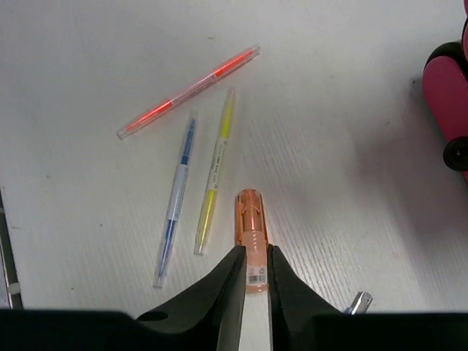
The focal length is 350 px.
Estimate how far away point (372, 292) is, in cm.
29.3
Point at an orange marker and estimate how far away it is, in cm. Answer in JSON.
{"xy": [250, 215], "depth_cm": 28.5}
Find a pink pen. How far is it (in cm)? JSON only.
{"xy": [187, 92], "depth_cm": 30.5}
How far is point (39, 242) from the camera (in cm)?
26.8
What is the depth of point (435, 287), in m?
0.30
